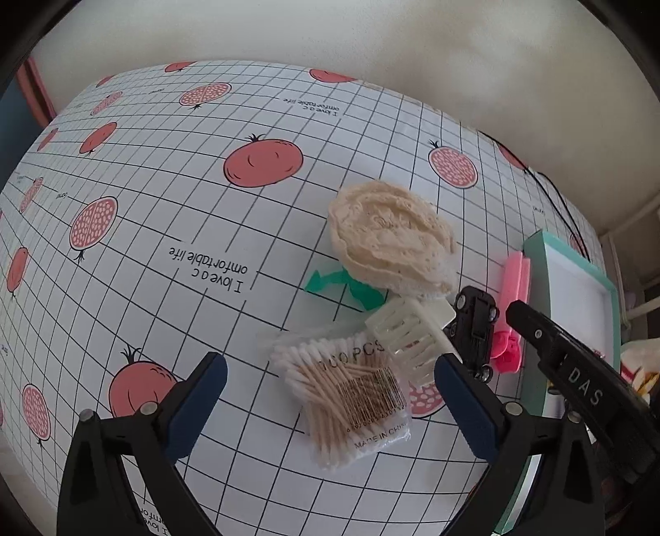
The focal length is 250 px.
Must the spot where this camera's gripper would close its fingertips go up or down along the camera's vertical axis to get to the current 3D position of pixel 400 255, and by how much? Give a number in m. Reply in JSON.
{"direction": "up", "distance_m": 0.048}

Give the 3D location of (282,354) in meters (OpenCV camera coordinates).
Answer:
(-0.025, 0.039, 0.134)

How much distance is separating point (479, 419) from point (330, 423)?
0.244ft

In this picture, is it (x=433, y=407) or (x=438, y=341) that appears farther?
(x=433, y=407)

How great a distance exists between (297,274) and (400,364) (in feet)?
0.286

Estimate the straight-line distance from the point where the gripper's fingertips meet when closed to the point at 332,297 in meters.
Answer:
0.044

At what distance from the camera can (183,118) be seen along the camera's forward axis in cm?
20.9

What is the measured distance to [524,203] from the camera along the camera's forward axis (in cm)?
23.4

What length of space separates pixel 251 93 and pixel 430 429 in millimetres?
380

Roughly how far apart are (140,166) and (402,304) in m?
0.266

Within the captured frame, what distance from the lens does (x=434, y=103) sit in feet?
1.026

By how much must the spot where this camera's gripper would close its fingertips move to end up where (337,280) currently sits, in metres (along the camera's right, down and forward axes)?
(0.006, -0.037, 0.038)

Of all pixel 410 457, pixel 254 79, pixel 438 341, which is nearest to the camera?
pixel 438 341

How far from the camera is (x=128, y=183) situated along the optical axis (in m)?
0.175

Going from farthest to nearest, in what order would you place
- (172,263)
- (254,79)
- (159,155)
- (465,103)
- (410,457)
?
(465,103), (254,79), (159,155), (172,263), (410,457)

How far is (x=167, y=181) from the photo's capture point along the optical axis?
17.9 cm

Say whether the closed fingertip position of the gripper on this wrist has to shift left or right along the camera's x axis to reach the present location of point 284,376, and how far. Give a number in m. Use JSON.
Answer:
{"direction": "left", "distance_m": 0.024}

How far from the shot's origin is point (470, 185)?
0.733ft

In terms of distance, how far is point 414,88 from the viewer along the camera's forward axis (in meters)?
0.302

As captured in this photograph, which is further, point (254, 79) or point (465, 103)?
point (465, 103)

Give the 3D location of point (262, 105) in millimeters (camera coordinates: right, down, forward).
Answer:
(-74, -199, 225)

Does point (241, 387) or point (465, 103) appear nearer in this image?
point (241, 387)

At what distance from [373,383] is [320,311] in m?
0.059

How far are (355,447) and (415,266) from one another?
94 millimetres

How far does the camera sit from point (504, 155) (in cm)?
26.1

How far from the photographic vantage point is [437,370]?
0.330 ft

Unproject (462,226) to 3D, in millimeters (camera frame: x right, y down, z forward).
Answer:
(120, -52, 202)
